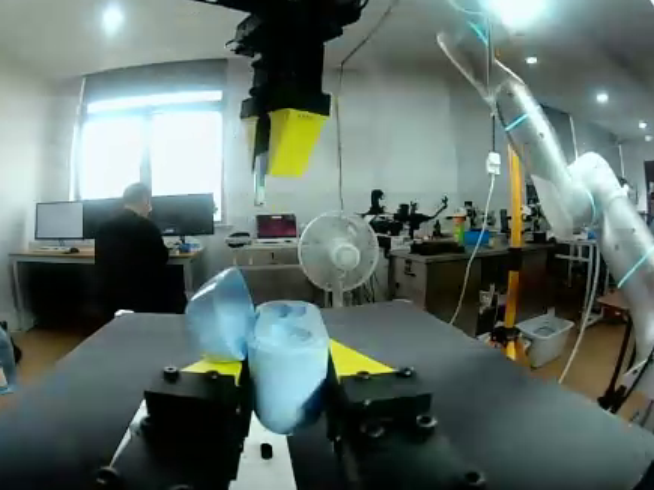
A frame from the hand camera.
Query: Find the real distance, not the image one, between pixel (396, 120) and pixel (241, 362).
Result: Around 314 cm
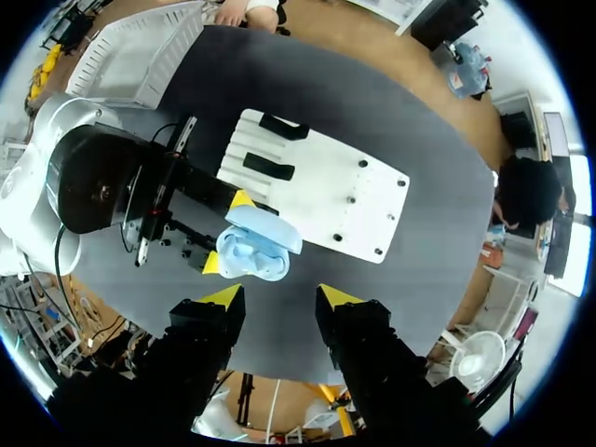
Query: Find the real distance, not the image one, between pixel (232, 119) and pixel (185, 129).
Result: Around 17 cm
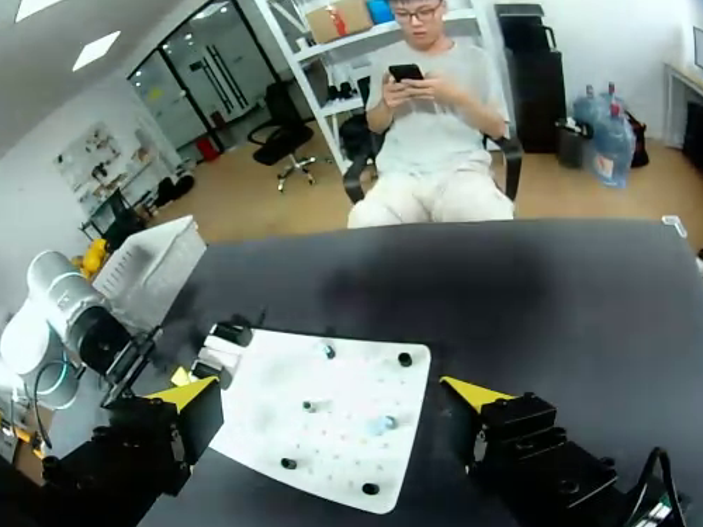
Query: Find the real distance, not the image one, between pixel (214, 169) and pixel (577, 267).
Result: Around 455 cm
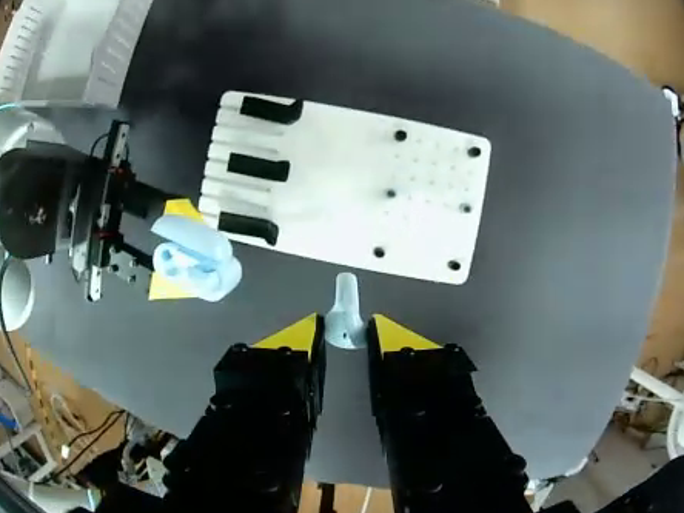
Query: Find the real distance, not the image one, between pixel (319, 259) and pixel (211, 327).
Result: Around 16 cm
